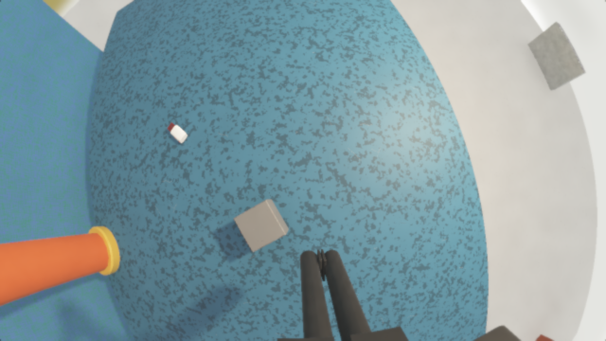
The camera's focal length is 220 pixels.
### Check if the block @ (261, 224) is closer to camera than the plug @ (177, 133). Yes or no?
Yes.

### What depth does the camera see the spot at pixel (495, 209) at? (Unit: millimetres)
1010 mm or so.

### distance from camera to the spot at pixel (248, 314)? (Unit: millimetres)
I'd say 251 mm.

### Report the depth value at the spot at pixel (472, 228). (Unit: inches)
It's roughly 10.4 in from the lens.

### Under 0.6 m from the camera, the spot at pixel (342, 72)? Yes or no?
Yes.

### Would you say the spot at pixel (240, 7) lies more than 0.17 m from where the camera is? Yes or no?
Yes.

